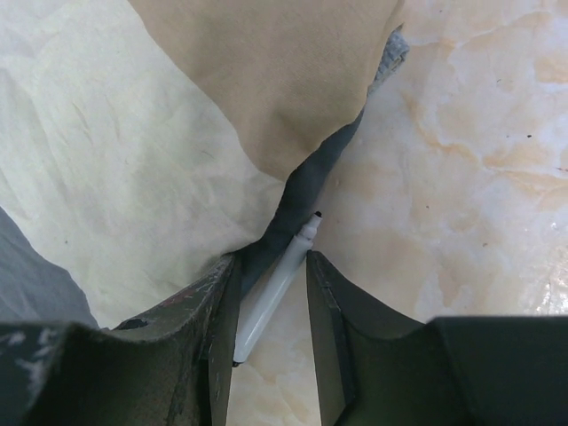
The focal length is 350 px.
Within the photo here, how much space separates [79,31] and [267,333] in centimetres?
15.3

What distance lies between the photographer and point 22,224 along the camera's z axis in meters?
0.155

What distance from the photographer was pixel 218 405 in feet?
0.301

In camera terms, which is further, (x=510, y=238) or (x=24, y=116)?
(x=24, y=116)

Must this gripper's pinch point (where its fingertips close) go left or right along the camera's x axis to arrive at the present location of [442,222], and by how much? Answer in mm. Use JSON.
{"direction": "right", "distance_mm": 65}

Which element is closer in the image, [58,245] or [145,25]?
[145,25]

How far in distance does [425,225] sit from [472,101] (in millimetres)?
49

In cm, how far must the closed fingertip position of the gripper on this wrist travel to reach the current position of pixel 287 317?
2.8

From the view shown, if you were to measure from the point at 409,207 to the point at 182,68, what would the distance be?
9.9 centimetres

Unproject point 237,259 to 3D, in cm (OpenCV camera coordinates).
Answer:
(-1.8, 1.7, 13.7)

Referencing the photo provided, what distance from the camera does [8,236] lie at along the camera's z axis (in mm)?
161

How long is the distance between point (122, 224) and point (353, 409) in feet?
0.372

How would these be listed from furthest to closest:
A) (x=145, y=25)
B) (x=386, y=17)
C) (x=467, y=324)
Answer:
(x=145, y=25) → (x=386, y=17) → (x=467, y=324)

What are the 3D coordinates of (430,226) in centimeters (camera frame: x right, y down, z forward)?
(5.7, 0.4, 13.5)

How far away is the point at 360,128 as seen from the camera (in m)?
0.140

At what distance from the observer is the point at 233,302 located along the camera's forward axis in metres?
0.125

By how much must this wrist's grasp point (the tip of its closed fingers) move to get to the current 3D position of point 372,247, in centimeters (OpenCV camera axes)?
(4.0, -0.7, -0.6)

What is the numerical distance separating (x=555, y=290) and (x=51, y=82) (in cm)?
21.8

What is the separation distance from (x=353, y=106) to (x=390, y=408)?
0.080 m

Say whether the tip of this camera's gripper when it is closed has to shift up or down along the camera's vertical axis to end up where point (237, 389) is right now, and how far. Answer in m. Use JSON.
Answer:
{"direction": "down", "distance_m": 0.066}

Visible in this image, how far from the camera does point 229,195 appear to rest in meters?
0.129

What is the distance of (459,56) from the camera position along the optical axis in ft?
0.413

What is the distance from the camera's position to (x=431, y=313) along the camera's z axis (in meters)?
0.138

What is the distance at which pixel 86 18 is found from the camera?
0.140 m

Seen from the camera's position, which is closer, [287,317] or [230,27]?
[230,27]

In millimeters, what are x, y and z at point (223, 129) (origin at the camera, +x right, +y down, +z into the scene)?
(-21, -30, 122)

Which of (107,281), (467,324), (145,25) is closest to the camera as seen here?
(467,324)
